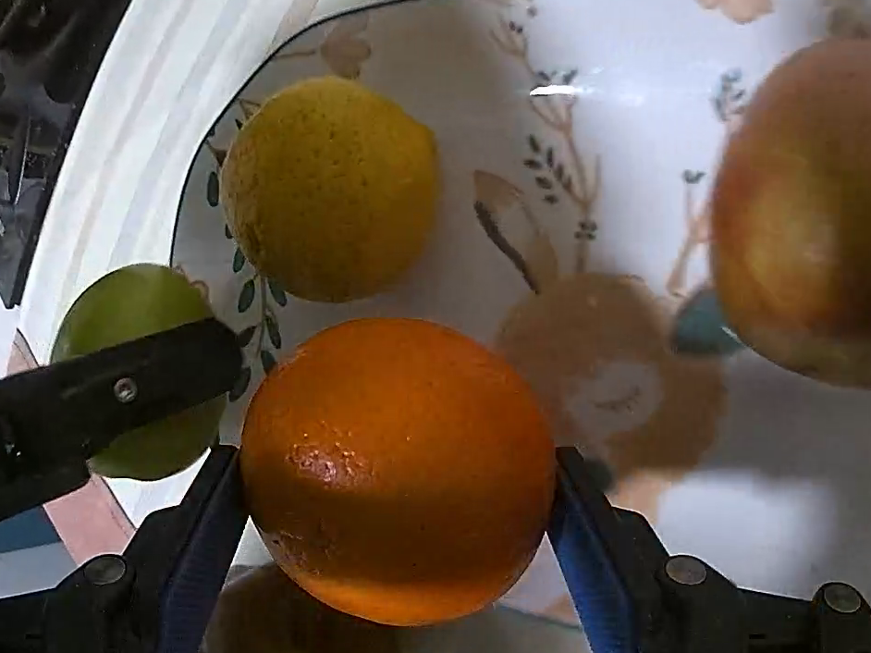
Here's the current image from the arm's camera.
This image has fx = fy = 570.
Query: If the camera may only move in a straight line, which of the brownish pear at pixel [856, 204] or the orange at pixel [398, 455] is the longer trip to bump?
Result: the orange
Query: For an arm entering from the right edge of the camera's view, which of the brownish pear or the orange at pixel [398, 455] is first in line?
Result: the brownish pear
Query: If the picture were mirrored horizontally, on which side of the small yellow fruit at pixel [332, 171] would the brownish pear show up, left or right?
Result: left
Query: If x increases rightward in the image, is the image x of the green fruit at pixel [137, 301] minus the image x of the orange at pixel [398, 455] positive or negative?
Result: negative
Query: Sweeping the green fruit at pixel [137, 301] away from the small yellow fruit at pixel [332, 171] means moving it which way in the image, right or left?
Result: left
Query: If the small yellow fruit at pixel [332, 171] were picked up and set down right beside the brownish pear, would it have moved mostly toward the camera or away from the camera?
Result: toward the camera
